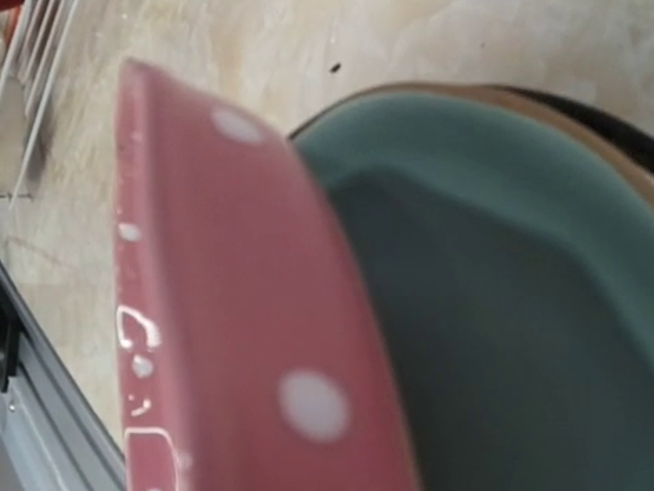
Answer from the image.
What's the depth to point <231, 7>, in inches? 11.9
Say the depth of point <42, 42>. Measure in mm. 542
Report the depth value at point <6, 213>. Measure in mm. 623
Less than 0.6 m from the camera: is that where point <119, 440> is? yes
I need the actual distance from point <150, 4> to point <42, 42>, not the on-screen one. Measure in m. 0.213
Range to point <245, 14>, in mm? 292
